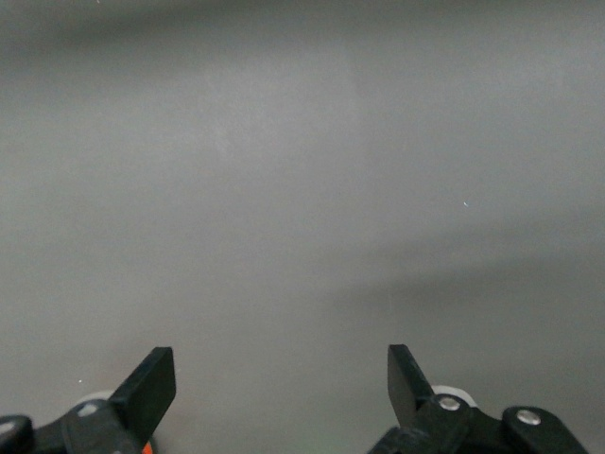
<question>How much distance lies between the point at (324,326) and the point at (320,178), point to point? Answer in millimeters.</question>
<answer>around 242 mm</answer>
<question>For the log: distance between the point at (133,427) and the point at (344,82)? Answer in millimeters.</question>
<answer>around 519 mm</answer>
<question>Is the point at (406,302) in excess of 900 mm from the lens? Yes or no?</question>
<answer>no</answer>
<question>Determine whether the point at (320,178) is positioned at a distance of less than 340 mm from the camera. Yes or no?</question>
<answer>no</answer>
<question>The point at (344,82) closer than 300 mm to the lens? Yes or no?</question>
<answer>no</answer>
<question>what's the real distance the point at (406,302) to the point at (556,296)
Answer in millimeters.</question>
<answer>around 233 mm</answer>
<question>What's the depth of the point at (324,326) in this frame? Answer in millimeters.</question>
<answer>around 603 mm</answer>
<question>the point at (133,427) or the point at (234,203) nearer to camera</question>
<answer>the point at (133,427)</answer>
